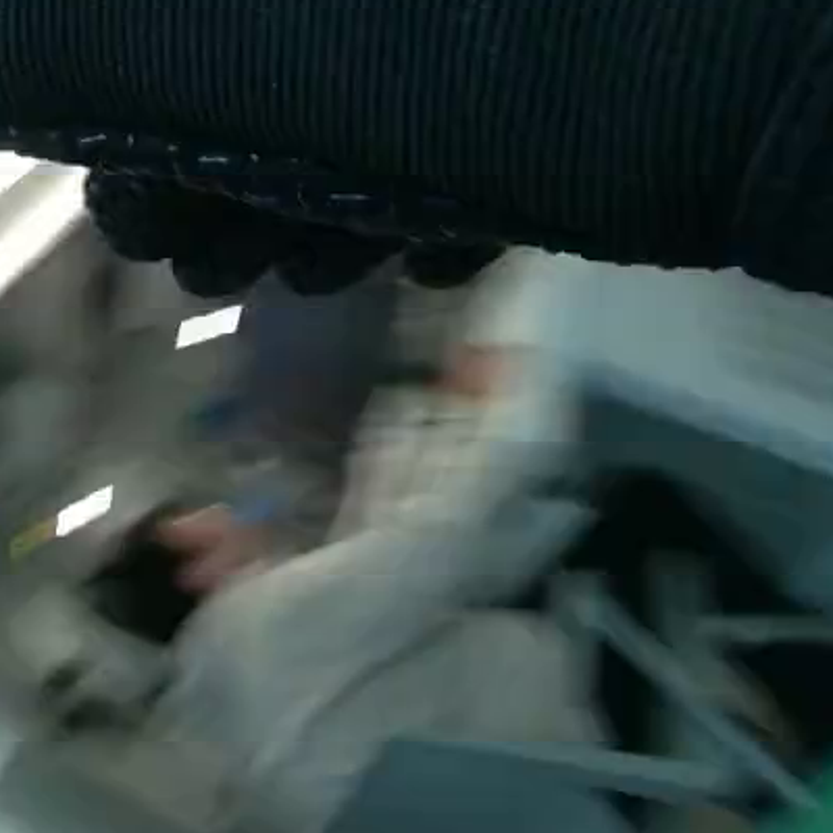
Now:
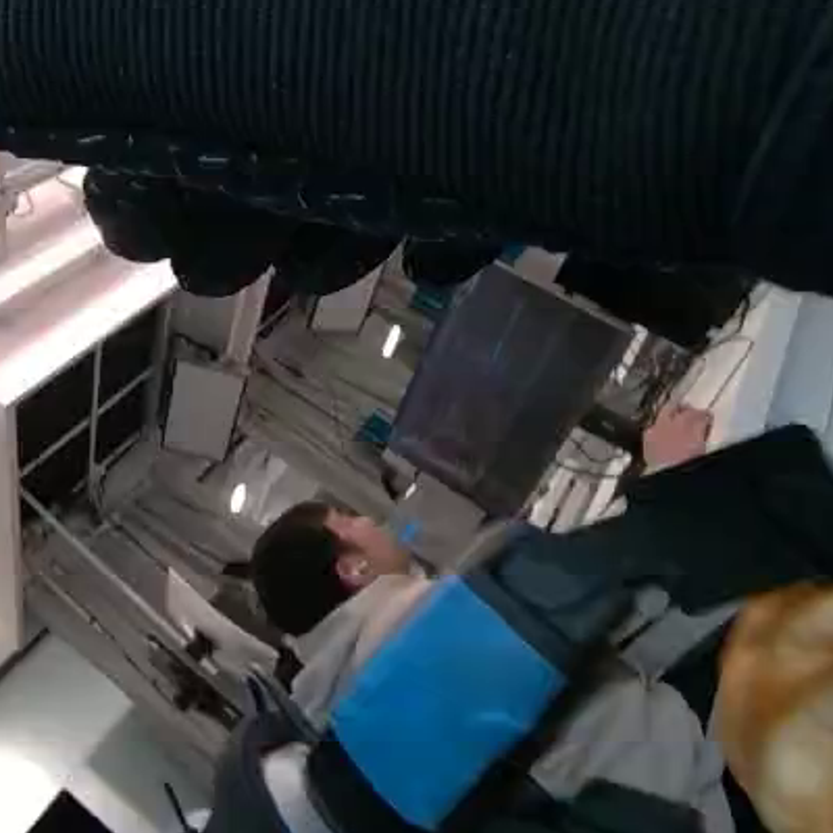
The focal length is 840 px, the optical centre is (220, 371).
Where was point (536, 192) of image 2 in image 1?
on the gripper
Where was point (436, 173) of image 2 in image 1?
on the gripper
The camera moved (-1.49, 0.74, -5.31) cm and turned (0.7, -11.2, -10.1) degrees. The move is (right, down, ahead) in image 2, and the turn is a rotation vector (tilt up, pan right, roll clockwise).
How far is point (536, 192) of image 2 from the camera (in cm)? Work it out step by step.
Match in image 1: it moves with the camera, so can't triangulate
Estimated depth ~ 6.1 cm
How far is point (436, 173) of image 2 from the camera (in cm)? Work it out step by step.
Match in image 1: it moves with the camera, so can't triangulate
Estimated depth ~ 6.3 cm
